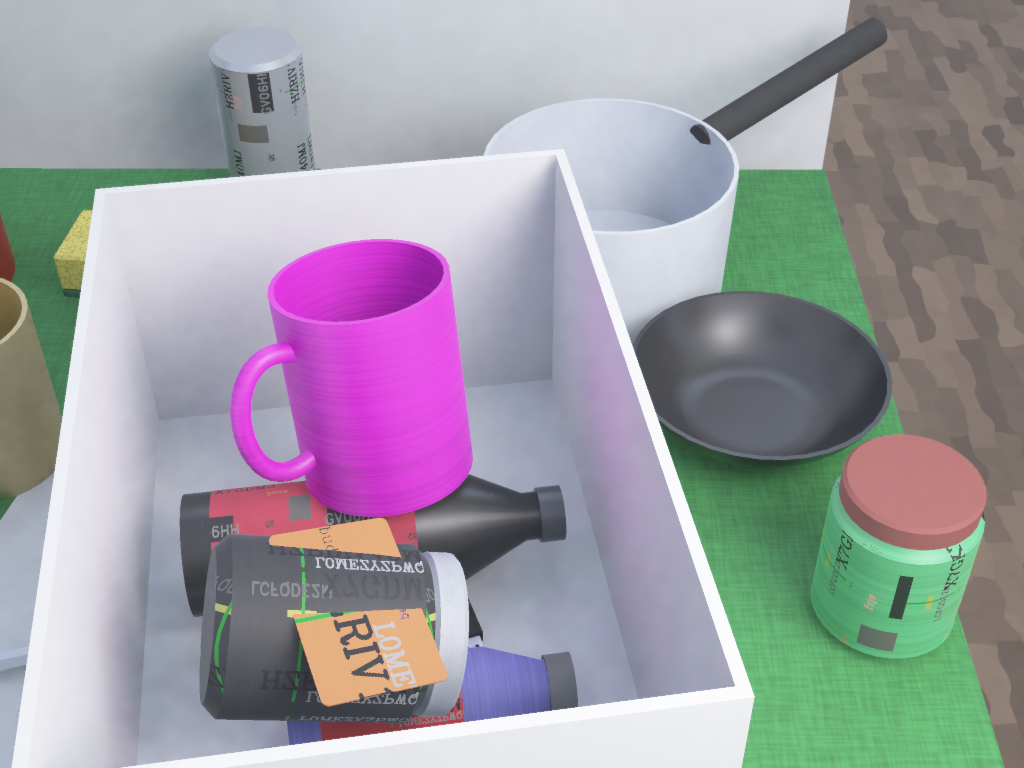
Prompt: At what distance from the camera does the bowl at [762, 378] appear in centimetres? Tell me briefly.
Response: Around 87.3 centimeters.

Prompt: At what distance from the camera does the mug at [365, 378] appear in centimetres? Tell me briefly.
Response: Around 63.8 centimeters.

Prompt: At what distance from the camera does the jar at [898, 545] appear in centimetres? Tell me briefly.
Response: Around 65.3 centimeters.

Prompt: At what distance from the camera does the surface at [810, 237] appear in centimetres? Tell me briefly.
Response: Around 99.9 centimeters.

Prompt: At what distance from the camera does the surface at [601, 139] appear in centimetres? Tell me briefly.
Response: Around 98.3 centimeters.

